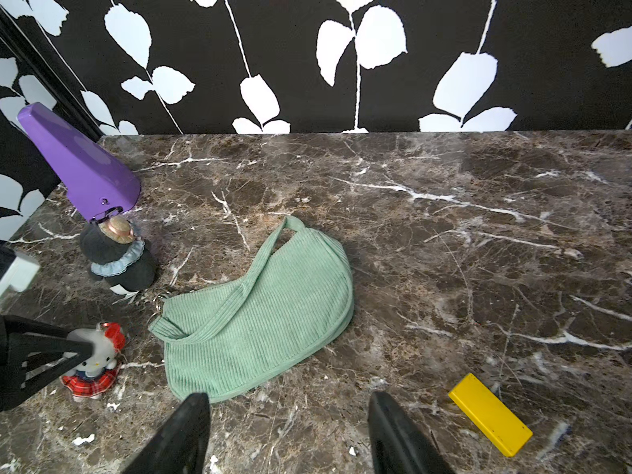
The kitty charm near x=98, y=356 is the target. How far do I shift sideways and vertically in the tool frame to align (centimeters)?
Left 23.0 cm, down 16.9 cm
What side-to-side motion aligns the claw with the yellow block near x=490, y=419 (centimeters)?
Right 18.6 cm
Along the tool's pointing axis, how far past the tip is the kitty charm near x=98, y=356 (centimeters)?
17.5 cm
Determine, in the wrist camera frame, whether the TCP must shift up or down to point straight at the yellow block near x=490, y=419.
Down
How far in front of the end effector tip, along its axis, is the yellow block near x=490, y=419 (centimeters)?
9.4 cm
